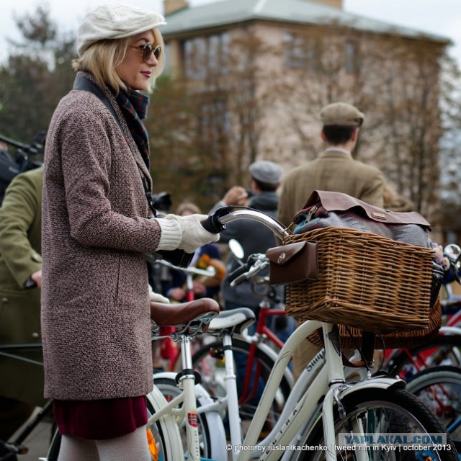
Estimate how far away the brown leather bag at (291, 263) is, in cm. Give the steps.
Edge pixels: (266, 256), (318, 256)
True size ≈ 19.1 cm
Size in the image = 318 − 266 = 52 px
Focal length ≈ 890 px
Distance from the camera = focal length × true size / size in the image = 890 × 19.1 / 52 = 326.9 cm
